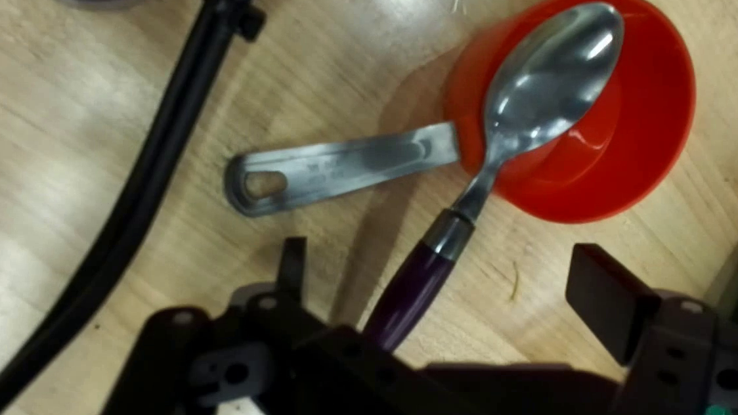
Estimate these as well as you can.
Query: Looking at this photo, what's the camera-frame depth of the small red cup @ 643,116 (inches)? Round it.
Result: 7 in
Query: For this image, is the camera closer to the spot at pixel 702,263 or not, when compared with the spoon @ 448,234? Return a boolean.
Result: false
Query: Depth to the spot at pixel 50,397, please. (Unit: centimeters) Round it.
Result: 15 cm
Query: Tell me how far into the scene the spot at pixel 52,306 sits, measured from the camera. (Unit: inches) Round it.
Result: 6 in
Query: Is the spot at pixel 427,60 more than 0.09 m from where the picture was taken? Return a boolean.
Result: true
